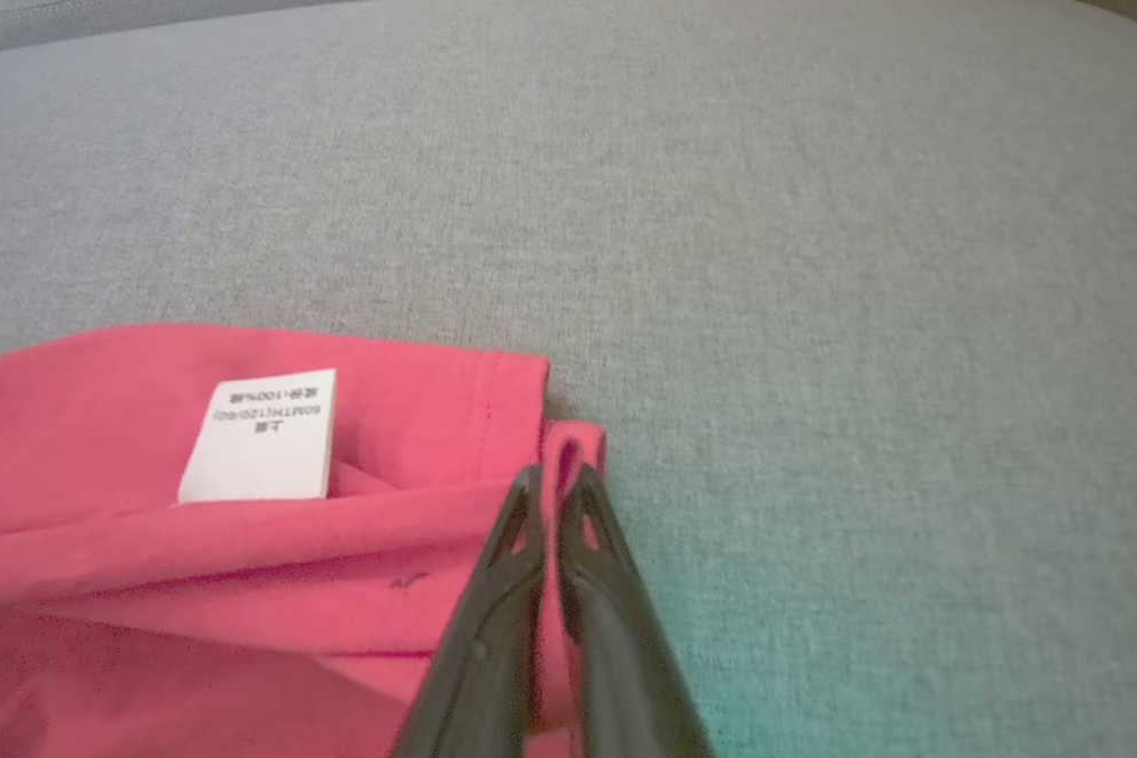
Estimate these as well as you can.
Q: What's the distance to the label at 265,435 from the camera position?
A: 11.1 cm
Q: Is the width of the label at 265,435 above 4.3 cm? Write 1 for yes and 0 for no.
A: 0
